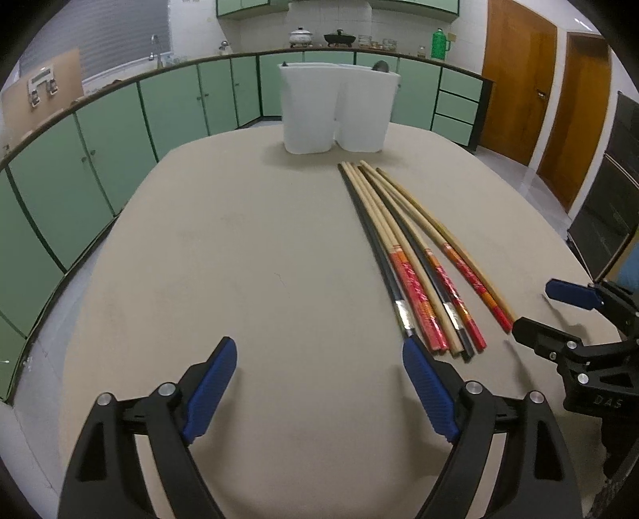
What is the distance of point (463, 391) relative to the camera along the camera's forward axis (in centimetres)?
6.7

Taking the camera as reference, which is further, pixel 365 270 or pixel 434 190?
pixel 434 190

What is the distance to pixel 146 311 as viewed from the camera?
0.143 metres

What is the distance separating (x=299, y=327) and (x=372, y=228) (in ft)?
0.344

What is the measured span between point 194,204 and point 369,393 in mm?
234

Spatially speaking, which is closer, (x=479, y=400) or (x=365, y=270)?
(x=479, y=400)

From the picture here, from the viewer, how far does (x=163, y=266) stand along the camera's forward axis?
17.1 cm

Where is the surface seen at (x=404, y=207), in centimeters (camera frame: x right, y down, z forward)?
(8.4, -6.3, 22.5)

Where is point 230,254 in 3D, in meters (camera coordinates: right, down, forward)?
(-0.069, -0.013, 0.180)

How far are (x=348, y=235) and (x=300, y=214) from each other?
0.048 metres

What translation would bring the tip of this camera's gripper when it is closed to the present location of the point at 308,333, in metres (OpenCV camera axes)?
(-0.006, 0.002, 0.010)

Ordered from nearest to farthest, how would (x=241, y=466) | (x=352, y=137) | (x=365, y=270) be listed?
(x=241, y=466) → (x=365, y=270) → (x=352, y=137)

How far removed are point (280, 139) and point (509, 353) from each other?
1.273 feet

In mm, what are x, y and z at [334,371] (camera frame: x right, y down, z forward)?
(8, 54, 125)

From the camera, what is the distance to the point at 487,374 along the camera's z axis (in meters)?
0.118

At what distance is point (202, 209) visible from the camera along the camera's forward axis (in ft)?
0.721

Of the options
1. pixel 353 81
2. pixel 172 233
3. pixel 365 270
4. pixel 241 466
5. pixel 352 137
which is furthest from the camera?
pixel 352 137

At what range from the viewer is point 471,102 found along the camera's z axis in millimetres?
1402

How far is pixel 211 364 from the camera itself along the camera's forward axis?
88mm

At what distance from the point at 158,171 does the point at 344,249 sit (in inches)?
12.50

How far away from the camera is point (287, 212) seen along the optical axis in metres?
0.213

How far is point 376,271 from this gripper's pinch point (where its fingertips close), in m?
0.067

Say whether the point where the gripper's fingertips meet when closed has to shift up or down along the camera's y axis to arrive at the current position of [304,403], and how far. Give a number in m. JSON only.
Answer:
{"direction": "down", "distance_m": 0.033}

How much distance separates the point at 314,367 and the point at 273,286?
0.202ft

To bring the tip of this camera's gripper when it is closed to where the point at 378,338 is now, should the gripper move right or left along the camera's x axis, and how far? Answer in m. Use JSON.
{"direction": "right", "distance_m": 0.035}

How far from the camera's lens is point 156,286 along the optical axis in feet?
0.519

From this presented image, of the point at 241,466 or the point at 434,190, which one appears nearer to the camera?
the point at 241,466
